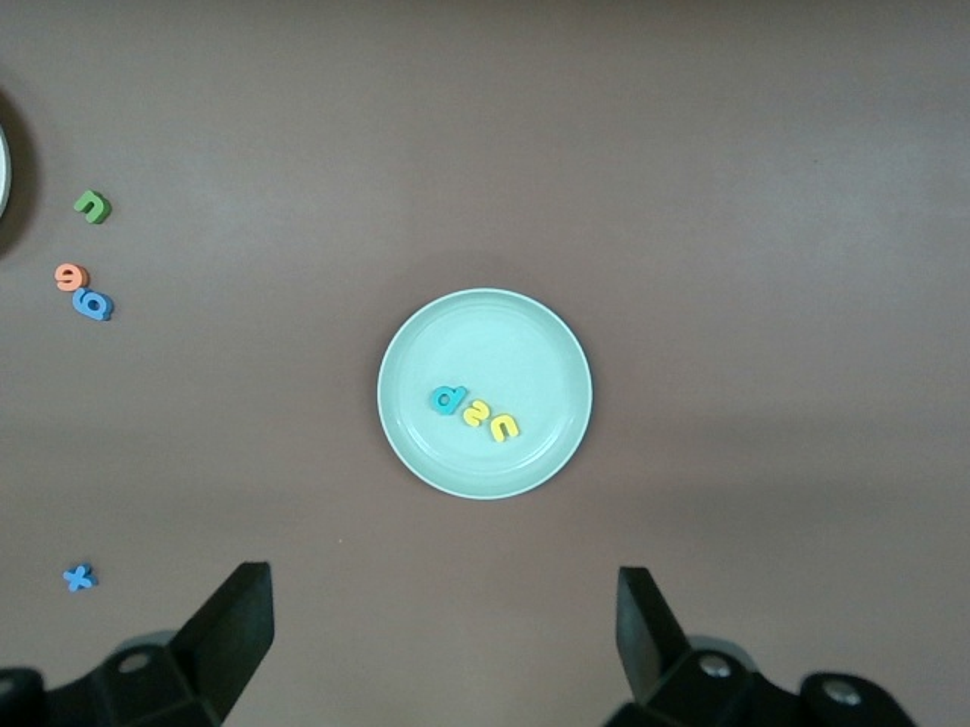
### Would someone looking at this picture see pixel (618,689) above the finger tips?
no

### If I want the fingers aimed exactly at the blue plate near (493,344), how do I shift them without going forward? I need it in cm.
1.9cm to the right, 3.4cm up

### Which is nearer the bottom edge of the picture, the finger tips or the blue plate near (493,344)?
the finger tips

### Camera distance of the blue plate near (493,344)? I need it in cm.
around 55.5cm

